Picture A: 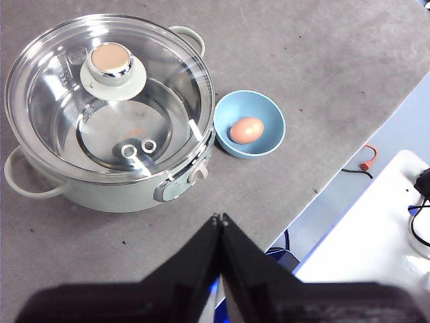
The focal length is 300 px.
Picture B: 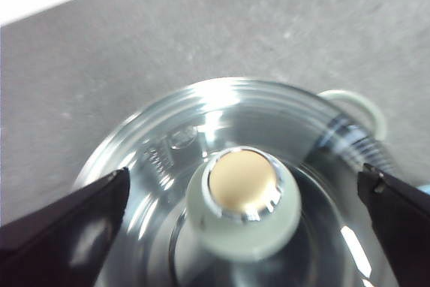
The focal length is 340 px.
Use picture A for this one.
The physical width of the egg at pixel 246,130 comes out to 5.4 centimetres.
